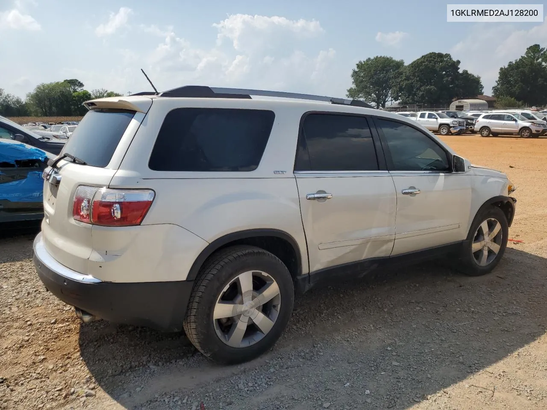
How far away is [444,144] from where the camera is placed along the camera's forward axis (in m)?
4.25

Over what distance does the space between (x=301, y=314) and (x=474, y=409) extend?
1560 millimetres

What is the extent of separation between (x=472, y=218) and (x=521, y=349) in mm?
1531

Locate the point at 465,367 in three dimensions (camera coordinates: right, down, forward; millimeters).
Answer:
(1355, 1147, 2979)

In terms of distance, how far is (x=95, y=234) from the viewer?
98.2 inches

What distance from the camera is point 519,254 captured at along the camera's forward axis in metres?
5.36

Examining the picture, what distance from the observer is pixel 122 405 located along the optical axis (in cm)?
258

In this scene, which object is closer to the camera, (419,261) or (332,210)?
(332,210)

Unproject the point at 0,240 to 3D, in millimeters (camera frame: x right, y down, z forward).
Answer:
(-3788, 495, 5863)

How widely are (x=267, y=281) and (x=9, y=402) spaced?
1.76m

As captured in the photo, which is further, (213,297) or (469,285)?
(469,285)

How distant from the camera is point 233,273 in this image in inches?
109

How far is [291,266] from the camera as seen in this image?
3252mm

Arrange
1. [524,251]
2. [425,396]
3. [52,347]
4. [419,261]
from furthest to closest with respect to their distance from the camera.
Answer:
1. [524,251]
2. [419,261]
3. [52,347]
4. [425,396]

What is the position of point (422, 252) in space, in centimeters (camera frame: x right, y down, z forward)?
(143, 45, 407)

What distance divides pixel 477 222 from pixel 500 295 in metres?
0.77

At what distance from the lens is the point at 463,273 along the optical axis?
15.6ft

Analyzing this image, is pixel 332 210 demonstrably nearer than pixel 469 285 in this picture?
Yes

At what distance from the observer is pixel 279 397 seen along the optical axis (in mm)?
2654

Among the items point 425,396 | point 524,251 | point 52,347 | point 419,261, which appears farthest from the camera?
point 524,251

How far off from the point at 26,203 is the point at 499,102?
272 ft

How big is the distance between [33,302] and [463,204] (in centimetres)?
424

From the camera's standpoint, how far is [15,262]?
4938 mm
